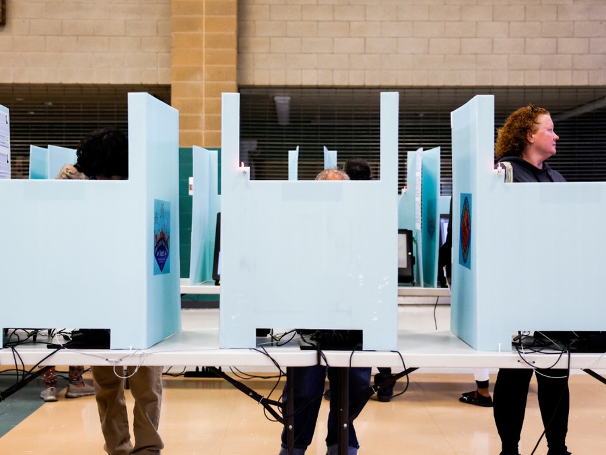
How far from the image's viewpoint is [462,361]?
172cm

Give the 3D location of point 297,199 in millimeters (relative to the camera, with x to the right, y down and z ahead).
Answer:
(-13, -70, 1733)

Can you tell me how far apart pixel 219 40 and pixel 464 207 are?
4978 millimetres

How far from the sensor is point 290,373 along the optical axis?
1.85m

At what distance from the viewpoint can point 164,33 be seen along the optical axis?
6.62 meters

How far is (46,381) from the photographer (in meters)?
3.87

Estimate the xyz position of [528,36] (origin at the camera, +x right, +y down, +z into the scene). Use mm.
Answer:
(2186, -1857, 6619)

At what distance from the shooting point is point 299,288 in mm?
1734

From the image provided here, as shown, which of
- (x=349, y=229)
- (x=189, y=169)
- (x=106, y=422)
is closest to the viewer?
(x=349, y=229)

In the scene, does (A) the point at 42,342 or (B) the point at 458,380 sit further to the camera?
(B) the point at 458,380

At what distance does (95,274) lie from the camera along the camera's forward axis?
1.75m

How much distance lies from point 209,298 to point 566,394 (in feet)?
14.6

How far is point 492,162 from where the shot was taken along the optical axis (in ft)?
5.82

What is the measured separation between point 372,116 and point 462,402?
381 cm

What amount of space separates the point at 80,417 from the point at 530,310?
257 cm

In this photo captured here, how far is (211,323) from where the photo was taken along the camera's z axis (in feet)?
7.45

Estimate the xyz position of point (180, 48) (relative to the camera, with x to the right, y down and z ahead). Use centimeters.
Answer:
(-116, -169, 640)

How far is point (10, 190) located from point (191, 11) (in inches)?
199

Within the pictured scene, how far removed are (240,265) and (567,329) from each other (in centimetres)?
86

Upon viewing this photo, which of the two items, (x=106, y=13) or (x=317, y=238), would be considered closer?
(x=317, y=238)

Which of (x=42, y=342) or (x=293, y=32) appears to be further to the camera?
(x=293, y=32)

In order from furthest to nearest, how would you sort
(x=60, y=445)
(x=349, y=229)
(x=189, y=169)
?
1. (x=189, y=169)
2. (x=60, y=445)
3. (x=349, y=229)

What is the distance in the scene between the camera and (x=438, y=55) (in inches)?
262
